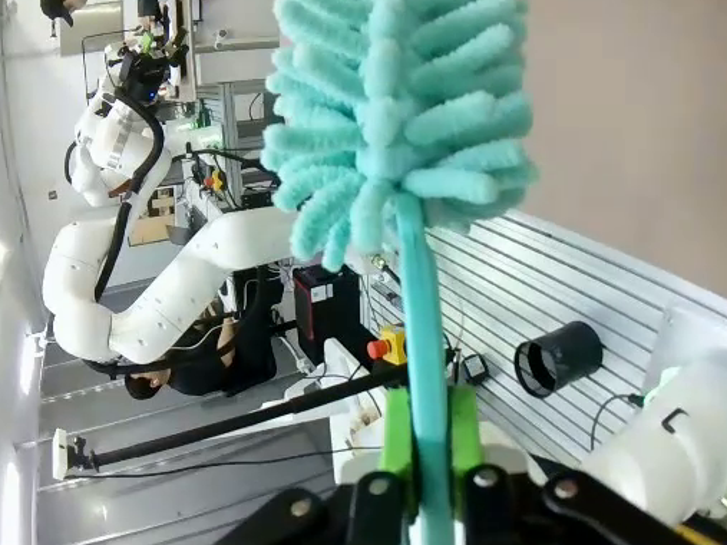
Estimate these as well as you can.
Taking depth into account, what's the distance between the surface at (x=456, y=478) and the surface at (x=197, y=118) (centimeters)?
259.0 cm.
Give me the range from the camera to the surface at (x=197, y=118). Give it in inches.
95.7 in.
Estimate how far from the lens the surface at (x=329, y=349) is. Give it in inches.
50.3 in.
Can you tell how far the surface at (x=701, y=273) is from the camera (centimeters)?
37.2 cm.
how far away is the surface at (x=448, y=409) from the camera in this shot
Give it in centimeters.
14.2 cm.
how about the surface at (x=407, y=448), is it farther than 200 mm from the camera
No.
